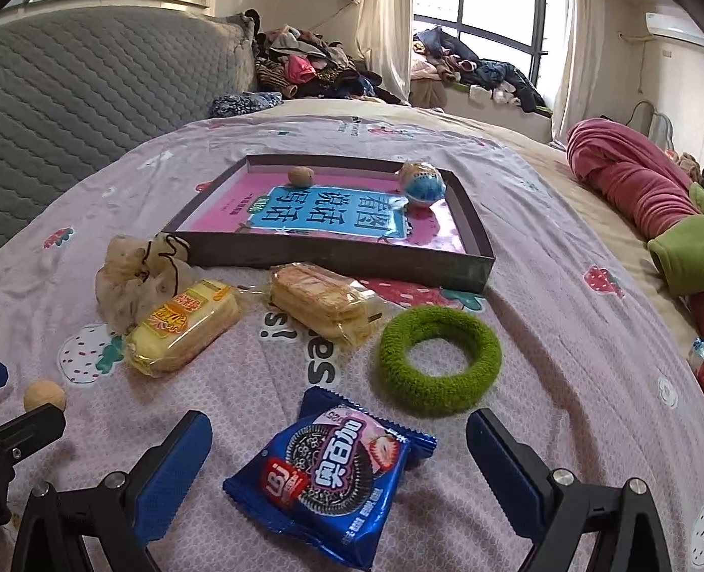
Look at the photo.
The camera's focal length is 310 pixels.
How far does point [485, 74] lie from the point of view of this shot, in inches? 83.0 inches.
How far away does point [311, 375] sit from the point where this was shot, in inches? 6.8 inches.
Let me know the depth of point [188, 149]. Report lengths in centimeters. 54.7 centimeters.
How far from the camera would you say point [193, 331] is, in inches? 6.6 inches.
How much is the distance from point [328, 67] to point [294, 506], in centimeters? 204.0 centimeters.
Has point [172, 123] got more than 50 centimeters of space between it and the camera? Yes.
